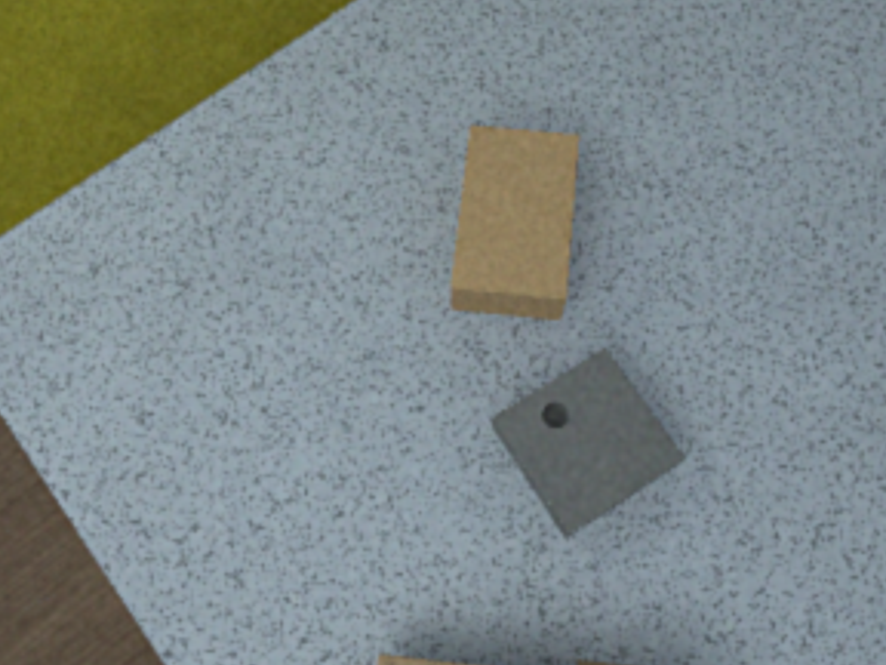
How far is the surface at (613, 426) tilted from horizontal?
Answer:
about 0°
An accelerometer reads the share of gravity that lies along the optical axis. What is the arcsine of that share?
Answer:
about 71°
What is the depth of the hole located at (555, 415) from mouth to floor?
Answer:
about 0.4 inches
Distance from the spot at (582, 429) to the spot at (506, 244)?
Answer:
about 3.6 inches
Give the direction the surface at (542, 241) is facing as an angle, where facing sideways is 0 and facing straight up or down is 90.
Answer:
about 90°
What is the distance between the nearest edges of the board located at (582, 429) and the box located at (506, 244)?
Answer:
about 1.0 inches
